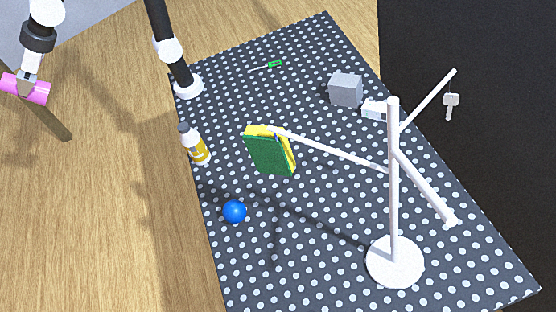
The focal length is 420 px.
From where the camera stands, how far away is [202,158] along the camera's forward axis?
111.2 centimetres

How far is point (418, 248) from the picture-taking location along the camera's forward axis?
2.760ft

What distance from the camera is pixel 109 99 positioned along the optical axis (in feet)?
8.99

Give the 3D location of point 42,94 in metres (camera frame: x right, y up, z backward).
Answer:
(-0.613, 0.160, -1.105)

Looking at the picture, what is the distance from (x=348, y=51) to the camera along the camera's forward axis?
4.196ft

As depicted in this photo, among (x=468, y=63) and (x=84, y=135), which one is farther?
(x=84, y=135)

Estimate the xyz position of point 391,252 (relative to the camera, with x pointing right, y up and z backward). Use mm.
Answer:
(220, -186, -799)

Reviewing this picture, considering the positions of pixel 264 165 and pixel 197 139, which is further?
pixel 197 139

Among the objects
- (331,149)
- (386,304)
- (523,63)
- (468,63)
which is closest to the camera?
(331,149)

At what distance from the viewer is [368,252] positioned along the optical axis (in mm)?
859

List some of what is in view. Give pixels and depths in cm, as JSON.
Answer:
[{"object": "box", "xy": [374, 110], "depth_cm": 106.5}, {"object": "block", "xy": [345, 89], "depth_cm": 109.1}, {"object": "sponge", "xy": [269, 150], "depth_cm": 65.2}, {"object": "ball", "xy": [234, 211], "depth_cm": 95.3}]

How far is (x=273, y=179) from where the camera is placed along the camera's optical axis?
1047 mm

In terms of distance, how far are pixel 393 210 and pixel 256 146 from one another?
0.802ft

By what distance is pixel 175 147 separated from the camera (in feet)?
7.66

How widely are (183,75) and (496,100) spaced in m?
0.86

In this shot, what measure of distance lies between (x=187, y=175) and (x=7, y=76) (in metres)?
1.17

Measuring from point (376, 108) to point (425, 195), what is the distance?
2.117 feet

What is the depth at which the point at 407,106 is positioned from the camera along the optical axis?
1587 mm
